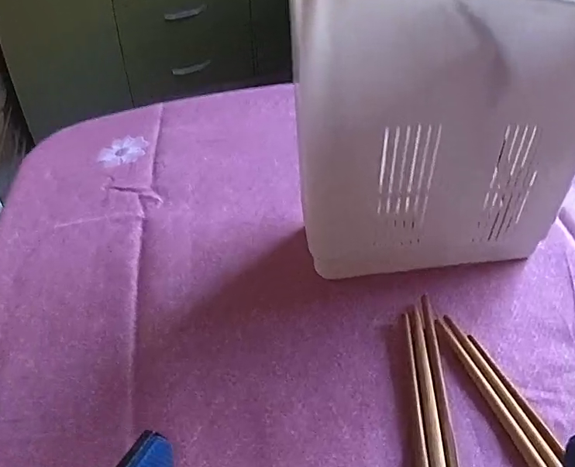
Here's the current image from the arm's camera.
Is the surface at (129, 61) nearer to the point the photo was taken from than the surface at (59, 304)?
no
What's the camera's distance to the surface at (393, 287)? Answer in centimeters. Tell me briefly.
24.6 centimetres or so.
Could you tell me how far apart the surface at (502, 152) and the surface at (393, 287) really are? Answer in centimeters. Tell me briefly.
That's roughly 9.3 centimetres.
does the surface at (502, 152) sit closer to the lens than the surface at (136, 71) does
yes
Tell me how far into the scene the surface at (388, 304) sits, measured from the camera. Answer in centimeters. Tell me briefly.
23.8 centimetres or so.
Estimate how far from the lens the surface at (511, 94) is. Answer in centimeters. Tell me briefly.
Maybe 17.0 centimetres.
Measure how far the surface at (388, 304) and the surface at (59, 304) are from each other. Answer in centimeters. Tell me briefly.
Looks like 18.7 centimetres.
